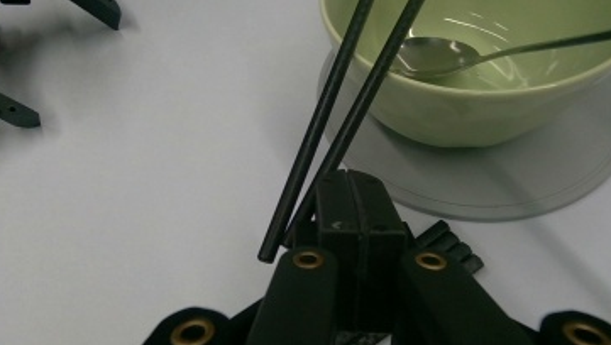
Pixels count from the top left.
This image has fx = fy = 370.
The camera's distance to the grey plate near column 545, row 180 is greater than its distance to the point at column 391, row 313 by 90 millimeters.
The nearer to the camera, of the point at column 153, row 156 and the point at column 432, row 185, is the point at column 432, row 185.
From the lens, the point at column 505, row 213 is about 162 millimeters away.
The distance from the camera to the point at column 605, row 256 is 150 millimeters.
